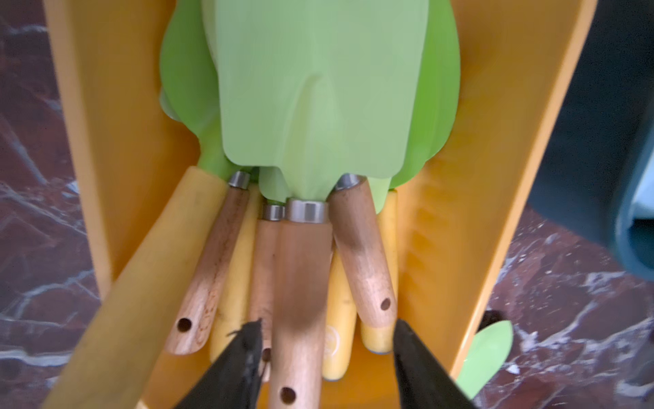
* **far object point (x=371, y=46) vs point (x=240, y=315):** point (x=240, y=315)
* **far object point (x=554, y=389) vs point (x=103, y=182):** point (x=554, y=389)
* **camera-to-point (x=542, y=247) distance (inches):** 7.6
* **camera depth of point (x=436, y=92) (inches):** 4.2
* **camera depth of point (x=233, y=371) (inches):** 2.8
